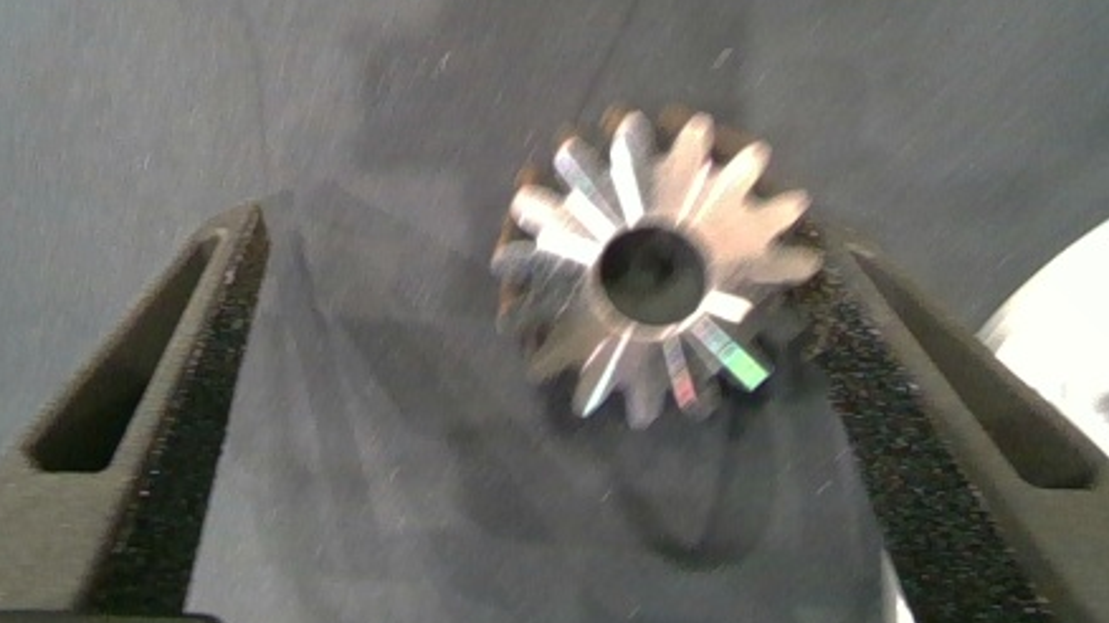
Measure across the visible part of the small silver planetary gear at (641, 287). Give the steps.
True span: about 4.4 cm
Opposite edges: (584, 414), (714, 127)
Span in pixels = sqrt((714 - 584)^2 + (414 - 127)^2) = 315 px
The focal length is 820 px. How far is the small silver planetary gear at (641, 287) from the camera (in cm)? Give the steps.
Distance = focal length * true span / span in pixels = 820 * 4.4 / 315 = 11.5 cm
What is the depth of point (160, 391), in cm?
8.5
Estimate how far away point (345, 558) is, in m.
0.152
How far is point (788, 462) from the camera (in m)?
0.140
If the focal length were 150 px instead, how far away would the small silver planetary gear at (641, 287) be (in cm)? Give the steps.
Distance = focal length * true span / span in pixels = 150 * 4.4 / 315 = 2.1 cm
